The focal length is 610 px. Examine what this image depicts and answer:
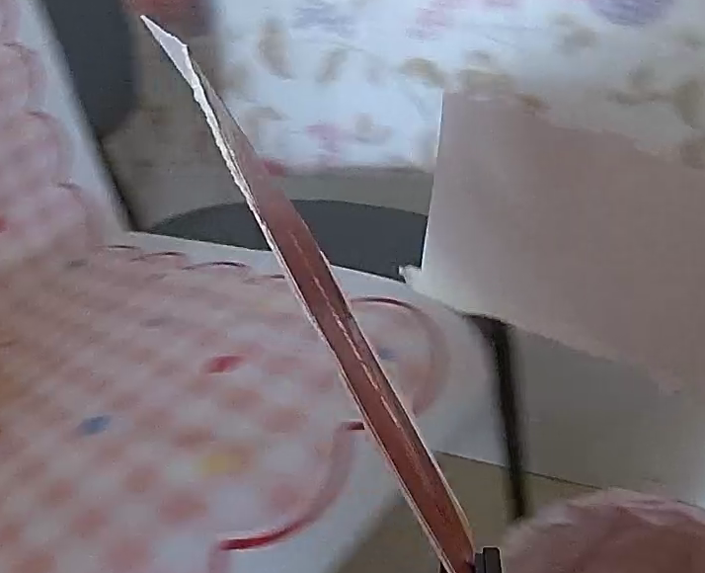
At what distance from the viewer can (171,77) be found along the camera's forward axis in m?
0.771

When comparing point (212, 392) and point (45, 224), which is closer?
point (212, 392)

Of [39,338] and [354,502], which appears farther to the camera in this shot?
[39,338]

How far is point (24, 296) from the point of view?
46.5cm

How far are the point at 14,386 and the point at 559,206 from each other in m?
0.320

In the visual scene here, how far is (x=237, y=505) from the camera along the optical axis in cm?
22.4

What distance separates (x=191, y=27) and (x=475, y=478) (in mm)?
732

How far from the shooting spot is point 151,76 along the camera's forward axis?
78.4 cm

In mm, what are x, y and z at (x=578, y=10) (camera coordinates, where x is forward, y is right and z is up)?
(515, 198, 275)

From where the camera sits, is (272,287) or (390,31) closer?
(272,287)

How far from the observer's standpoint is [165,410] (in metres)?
0.281

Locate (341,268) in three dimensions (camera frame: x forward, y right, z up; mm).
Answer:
(376, -7, 11)

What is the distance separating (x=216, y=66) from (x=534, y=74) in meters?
0.392

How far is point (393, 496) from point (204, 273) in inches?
8.86

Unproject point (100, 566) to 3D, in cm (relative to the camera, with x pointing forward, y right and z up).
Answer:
(19.9, -10.0, -9.8)

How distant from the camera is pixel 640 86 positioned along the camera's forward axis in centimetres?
51.8

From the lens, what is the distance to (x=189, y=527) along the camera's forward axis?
215 millimetres

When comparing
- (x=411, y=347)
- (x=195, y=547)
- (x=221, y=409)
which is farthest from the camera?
(x=411, y=347)

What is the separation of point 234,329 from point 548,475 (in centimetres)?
62.3

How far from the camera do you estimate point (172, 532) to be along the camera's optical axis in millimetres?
212

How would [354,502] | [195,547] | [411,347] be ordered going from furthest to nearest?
[411,347]
[354,502]
[195,547]

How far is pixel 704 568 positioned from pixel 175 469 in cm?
39.8

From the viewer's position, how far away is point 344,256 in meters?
0.391
